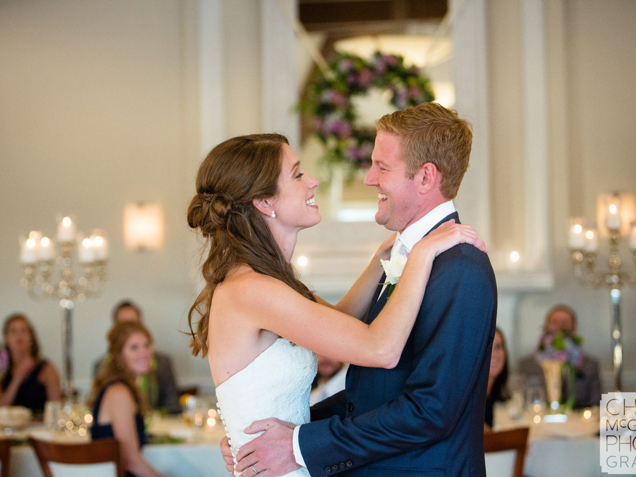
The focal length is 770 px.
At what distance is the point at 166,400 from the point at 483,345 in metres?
4.85

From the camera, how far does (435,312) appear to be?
78.3 inches

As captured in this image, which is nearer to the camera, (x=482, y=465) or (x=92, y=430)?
(x=482, y=465)

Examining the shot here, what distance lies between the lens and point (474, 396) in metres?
2.07

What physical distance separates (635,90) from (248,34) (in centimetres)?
351

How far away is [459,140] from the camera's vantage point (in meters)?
2.21

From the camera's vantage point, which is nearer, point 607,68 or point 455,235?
point 455,235

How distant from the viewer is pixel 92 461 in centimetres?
368

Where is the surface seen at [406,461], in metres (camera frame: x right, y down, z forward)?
(0.23, 0.59, 2.04)

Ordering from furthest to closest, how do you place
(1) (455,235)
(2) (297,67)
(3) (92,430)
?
(2) (297,67)
(3) (92,430)
(1) (455,235)

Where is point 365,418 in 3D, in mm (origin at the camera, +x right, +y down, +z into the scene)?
(124, 473, 2020)

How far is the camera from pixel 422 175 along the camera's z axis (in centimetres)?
223

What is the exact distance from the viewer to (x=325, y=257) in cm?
667

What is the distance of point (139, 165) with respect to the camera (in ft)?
23.7

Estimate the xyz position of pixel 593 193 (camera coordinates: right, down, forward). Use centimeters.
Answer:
(246, -40, 683)

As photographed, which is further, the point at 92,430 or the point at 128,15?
the point at 128,15

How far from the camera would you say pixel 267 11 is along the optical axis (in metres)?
6.78

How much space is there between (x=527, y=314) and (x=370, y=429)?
5057 millimetres

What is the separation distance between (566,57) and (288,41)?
249cm

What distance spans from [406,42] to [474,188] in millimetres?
1453

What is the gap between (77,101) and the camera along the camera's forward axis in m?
7.27

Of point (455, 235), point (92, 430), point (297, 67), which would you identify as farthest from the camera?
point (297, 67)

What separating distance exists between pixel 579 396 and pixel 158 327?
3.71 meters
